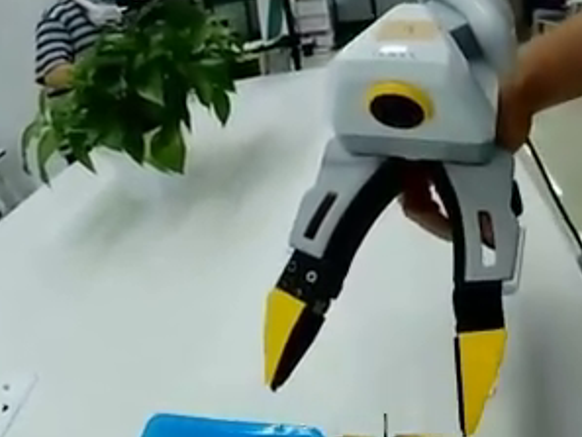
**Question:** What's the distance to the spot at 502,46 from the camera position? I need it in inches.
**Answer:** 5.6 inches

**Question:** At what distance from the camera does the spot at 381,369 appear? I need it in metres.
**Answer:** 0.306 metres

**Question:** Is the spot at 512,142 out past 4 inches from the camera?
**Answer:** Yes

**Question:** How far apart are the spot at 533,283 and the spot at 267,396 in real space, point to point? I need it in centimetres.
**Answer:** 26.9 centimetres

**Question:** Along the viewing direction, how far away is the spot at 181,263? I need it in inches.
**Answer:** 20.3 inches

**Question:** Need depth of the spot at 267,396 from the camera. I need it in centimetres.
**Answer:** 30.7 centimetres

